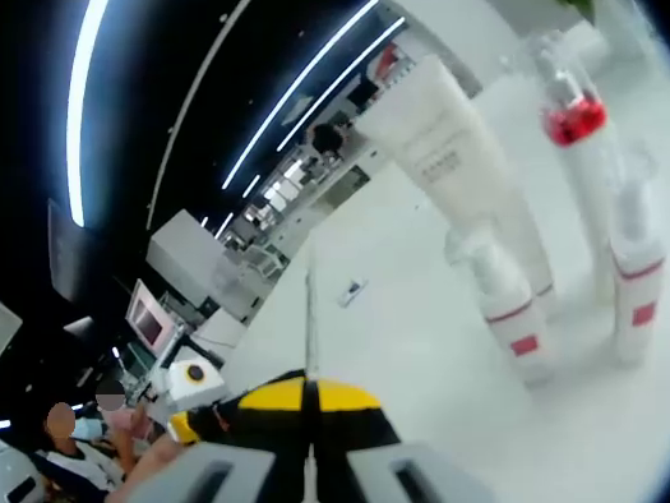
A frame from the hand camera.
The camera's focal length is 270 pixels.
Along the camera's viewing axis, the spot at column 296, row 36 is 286.9cm out.
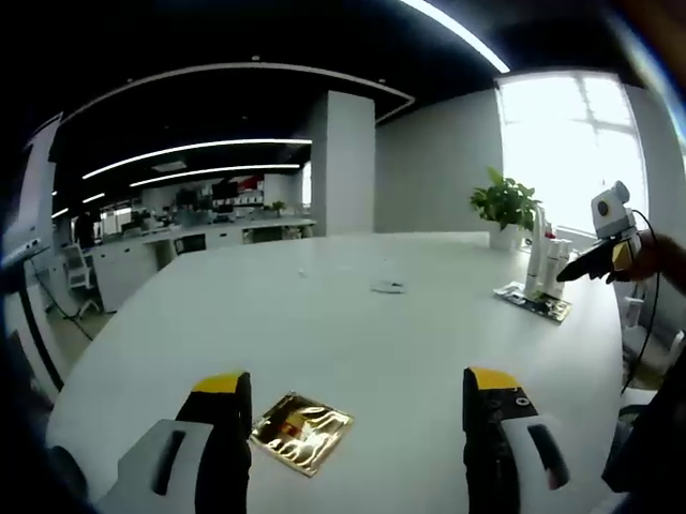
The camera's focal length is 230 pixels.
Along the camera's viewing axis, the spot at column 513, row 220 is 77.9cm out.
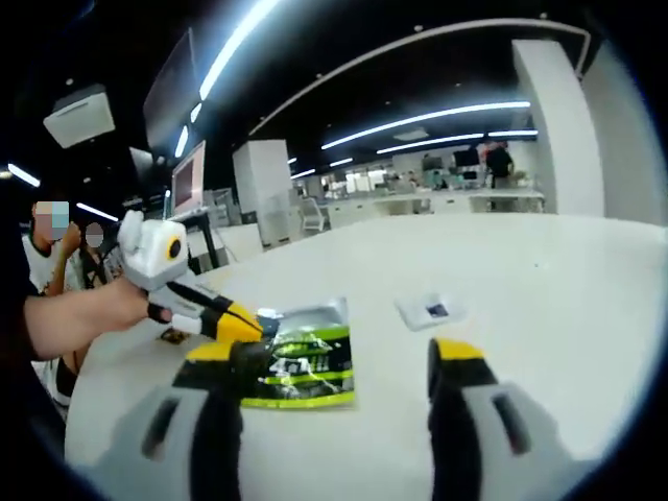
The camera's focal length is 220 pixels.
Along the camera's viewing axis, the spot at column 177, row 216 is 55.3cm out.
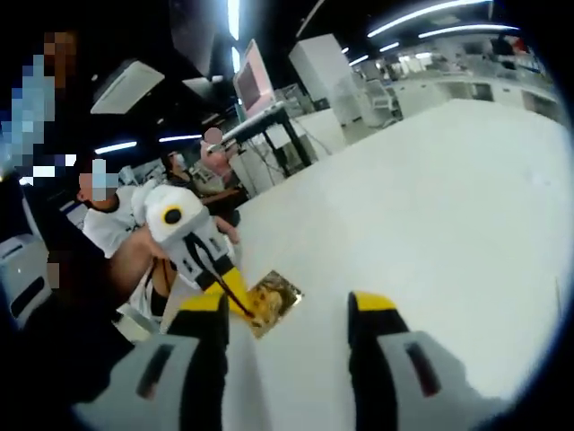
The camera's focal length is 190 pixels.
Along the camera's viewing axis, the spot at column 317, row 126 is 175.5cm out.
